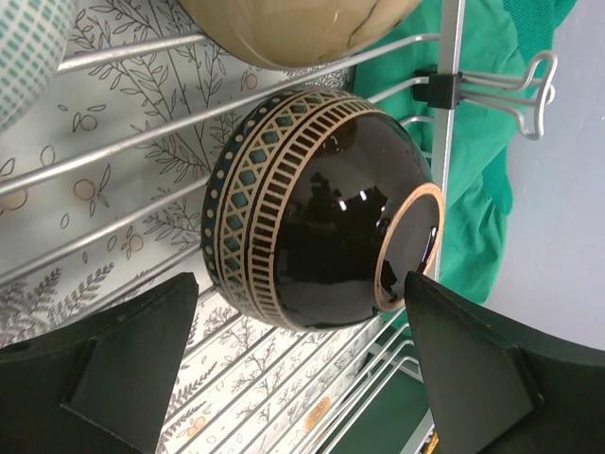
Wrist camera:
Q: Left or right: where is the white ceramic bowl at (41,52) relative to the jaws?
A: Left
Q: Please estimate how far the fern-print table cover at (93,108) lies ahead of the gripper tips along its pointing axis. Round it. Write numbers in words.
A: Five centimetres
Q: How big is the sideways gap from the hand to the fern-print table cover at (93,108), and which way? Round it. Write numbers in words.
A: Left by eight centimetres
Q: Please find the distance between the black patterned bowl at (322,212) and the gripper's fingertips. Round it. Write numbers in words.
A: Four centimetres
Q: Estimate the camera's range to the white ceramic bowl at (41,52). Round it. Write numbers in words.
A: Seven centimetres
